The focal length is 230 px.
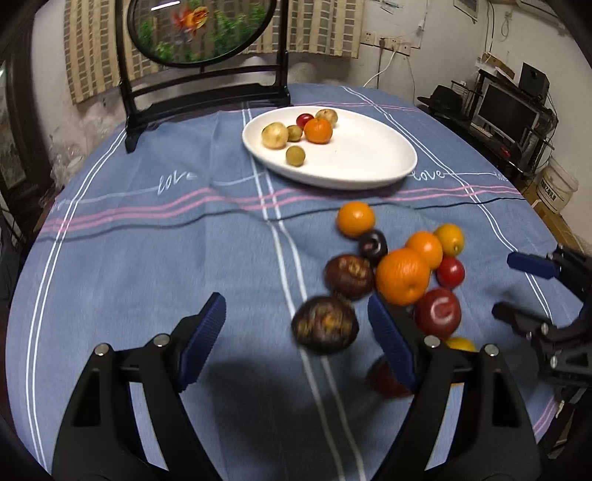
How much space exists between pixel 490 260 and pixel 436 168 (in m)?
0.183

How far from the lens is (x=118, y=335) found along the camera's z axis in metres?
0.132

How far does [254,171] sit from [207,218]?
94 millimetres

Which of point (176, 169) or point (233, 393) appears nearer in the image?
point (233, 393)

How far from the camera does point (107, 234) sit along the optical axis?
196 mm

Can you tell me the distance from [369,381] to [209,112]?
536 millimetres

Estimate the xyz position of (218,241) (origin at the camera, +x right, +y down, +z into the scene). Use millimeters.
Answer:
(-70, 6, 198)

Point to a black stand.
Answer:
[203, 29]

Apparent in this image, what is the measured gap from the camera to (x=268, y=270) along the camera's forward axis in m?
0.186

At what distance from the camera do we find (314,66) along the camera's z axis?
90.5cm

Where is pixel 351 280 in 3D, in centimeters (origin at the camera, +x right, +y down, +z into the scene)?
(4.2, 3.4, 16.4)

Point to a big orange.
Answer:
(403, 276)

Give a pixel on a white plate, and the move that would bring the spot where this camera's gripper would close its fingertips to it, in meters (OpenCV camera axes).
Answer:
(370,162), offset (0.107, -0.138, 0.172)

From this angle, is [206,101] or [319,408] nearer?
[319,408]

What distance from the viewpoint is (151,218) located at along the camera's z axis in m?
0.217

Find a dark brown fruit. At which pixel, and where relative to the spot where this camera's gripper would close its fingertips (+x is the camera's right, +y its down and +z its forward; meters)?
[325, 325], offset (0.019, 0.023, 0.006)

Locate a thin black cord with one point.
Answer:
[461, 204]

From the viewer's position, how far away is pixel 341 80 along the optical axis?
984 mm

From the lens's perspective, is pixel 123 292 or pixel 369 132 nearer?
pixel 123 292

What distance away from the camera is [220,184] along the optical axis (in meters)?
0.262

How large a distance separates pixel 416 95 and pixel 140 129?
4.770 feet

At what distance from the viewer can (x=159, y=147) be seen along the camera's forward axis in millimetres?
327
